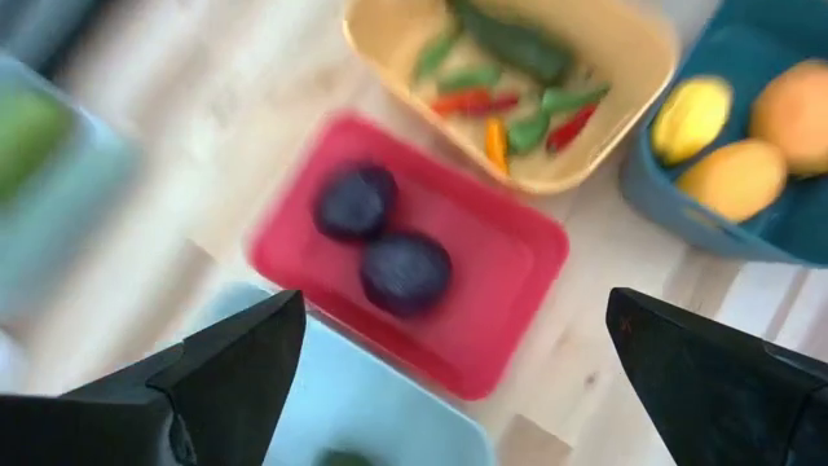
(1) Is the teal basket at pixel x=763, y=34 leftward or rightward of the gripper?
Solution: right
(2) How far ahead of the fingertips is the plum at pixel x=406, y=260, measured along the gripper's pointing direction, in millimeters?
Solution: 170
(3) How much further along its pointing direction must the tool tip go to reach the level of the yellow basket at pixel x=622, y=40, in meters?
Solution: 0.229
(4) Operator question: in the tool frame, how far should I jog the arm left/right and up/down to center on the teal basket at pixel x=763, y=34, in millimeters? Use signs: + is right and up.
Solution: +267, +95
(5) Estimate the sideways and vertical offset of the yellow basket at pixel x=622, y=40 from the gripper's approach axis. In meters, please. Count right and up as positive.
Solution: +0.135, +0.086
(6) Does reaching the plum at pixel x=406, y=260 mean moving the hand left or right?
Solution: left
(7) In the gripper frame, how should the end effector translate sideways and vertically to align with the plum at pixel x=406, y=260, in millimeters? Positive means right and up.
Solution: -19, -58
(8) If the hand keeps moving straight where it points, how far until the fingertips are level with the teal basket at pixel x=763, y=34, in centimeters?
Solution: 27.4
